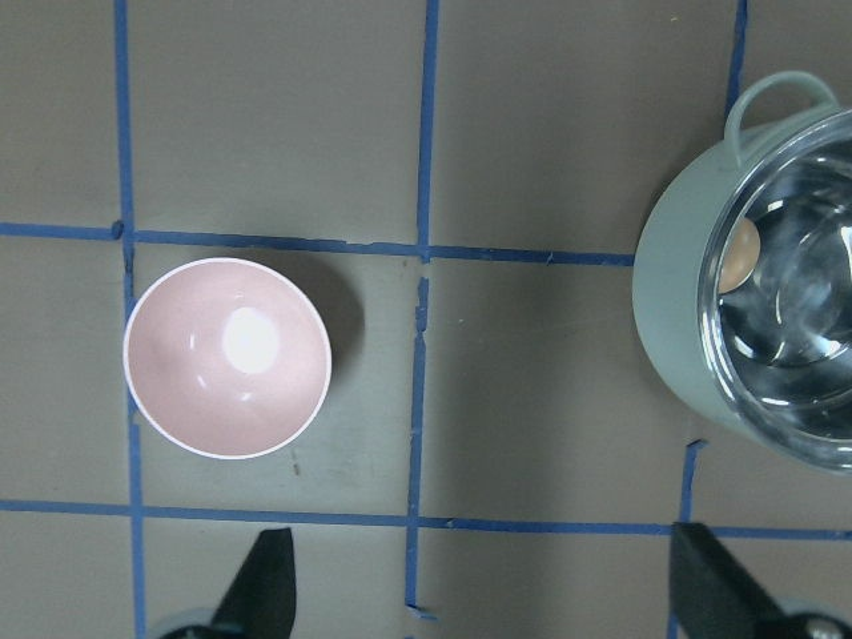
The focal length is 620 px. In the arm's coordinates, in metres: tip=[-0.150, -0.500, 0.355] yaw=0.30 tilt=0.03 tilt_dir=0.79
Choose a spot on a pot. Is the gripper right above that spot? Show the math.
Pot: pixel (752, 349)
Where the gripper would land: (436, 347)
Offset right in the picture ≈ 0.247 m
Offset up in the picture ≈ -0.001 m
Picture right, in the arm's axes = (cos(yaw), sin(yaw)) = (cos(0.30), sin(0.30)) = (0.955, 0.296)
Picture up, in the arm's axes = (-sin(yaw), cos(yaw)) = (-0.296, 0.955)
Move = offset right * picture right + offset up * picture up = 0.247 * (0.955, 0.296) + (-0.001) * (-0.296, 0.955) = (0.236, 0.072) m
New position = tip + move = (-0.150, -0.500) + (0.236, 0.072) = (0.086, -0.428) m
Distance to move = sqrt(0.236^2 + 0.072^2) = 0.247 m
Lined up (within 0.02 m)? 0.247 >= 0.02, so no
